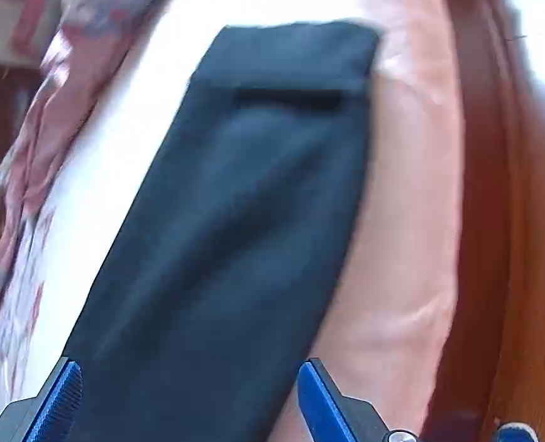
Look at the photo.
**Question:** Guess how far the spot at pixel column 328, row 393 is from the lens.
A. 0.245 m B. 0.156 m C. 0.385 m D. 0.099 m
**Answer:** D

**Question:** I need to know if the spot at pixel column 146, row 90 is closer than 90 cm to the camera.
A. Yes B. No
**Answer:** A

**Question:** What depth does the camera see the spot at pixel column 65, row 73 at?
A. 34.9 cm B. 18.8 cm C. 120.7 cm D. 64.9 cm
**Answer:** D

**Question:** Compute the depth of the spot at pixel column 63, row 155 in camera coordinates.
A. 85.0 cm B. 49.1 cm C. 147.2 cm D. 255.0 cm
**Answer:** A

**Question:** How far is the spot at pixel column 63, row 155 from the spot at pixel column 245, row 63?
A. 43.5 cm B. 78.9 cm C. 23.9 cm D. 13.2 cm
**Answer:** B

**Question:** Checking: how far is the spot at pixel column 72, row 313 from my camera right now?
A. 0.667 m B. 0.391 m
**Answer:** B

